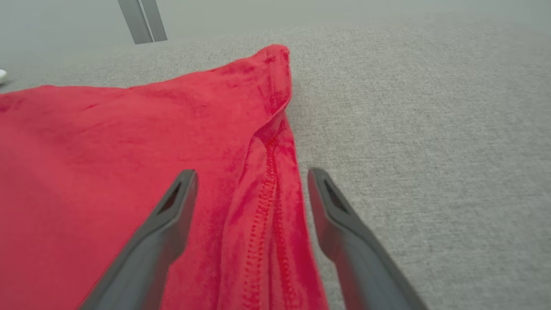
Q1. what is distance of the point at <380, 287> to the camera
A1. About 3 in.

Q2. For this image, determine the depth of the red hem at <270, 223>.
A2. Close to 5 in.

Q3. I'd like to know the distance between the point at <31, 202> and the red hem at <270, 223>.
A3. It comes to 5 in.

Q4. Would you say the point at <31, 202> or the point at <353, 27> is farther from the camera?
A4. The point at <353, 27> sits farther back.

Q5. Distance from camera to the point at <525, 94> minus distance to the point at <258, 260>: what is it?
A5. 4 in more distance.

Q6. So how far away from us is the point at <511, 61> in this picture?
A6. It's about 9 in away.

